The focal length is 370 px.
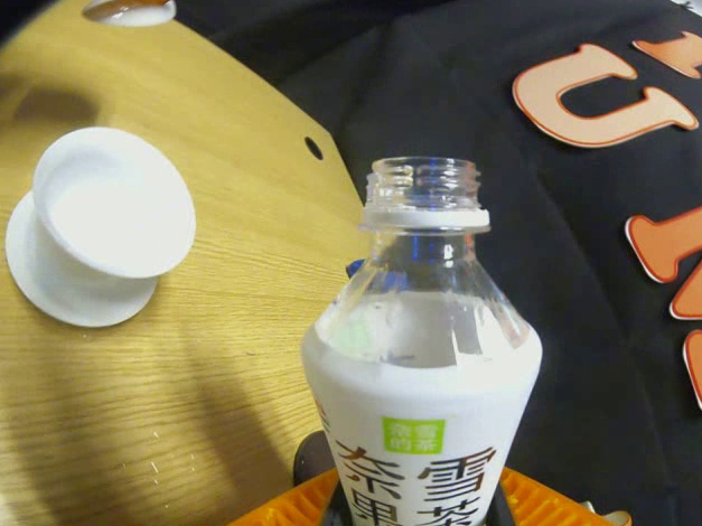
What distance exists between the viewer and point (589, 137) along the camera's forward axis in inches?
16.36

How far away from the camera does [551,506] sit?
0.239 feet

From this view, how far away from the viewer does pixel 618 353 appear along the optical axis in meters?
0.325

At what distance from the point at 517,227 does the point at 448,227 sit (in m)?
0.423

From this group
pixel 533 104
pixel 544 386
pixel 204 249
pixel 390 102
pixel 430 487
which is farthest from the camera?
pixel 390 102

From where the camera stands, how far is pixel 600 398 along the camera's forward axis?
323 mm

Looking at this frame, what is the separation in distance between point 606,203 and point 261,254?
0.422 metres

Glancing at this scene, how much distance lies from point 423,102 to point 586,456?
2.221 feet

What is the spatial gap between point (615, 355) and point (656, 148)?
352 mm

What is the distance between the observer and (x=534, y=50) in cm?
50.6

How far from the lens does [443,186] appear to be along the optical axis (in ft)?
0.242

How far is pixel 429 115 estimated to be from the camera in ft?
1.843

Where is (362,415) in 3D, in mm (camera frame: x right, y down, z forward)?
(1, 35, 67)

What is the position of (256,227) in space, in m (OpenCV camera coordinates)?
(-0.086, -0.038, 0.318)

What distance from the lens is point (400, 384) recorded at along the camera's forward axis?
0.062m

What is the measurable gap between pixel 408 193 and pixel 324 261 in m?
0.312

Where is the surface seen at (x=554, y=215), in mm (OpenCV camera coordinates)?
(264, -80, 417)

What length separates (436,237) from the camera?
7.5cm

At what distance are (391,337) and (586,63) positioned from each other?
704 mm

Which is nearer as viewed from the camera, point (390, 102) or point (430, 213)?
point (430, 213)

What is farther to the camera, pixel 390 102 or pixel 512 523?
pixel 390 102

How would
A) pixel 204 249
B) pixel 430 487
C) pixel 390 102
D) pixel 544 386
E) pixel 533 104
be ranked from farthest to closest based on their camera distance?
pixel 390 102 → pixel 533 104 → pixel 544 386 → pixel 204 249 → pixel 430 487

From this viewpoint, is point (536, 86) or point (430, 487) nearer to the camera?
point (430, 487)
